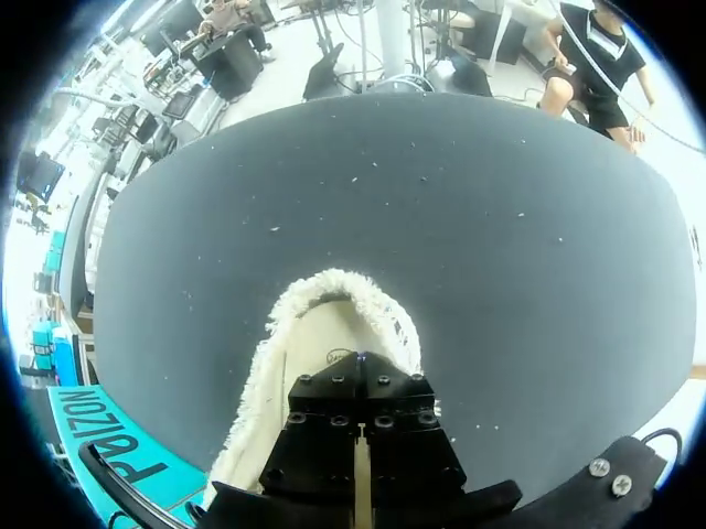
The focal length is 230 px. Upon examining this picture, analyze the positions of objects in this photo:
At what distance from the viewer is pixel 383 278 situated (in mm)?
138

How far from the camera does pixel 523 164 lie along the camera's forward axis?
0.136 meters

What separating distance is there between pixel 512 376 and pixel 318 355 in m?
0.119

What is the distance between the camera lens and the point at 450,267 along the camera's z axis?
133 mm

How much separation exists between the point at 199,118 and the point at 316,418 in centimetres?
191.8

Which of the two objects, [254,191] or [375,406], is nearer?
[375,406]

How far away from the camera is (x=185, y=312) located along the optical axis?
160 millimetres

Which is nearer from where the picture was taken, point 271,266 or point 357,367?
point 357,367

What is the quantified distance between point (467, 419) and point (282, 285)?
148 mm

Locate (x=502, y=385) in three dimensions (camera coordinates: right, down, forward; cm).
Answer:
(8.9, 7.1, 11.3)

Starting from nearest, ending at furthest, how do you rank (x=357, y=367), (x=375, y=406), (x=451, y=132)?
(x=375, y=406), (x=357, y=367), (x=451, y=132)

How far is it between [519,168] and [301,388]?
0.649 feet

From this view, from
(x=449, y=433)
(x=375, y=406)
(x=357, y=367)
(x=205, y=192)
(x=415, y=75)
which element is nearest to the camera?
(x=375, y=406)

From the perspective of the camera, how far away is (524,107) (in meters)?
0.146

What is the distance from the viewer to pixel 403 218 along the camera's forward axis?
14.3 centimetres

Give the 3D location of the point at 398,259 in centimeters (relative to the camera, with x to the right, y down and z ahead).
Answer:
(2.3, -0.8, 13.9)

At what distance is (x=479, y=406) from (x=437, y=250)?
102 millimetres

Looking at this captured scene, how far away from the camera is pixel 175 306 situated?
16.3 cm

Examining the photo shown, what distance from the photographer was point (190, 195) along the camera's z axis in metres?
0.186

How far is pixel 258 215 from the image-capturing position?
0.162 meters

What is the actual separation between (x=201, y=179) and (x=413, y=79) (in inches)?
35.14

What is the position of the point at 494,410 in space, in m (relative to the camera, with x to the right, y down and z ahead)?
(0.085, 0.088, 0.111)

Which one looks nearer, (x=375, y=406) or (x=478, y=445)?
(x=375, y=406)
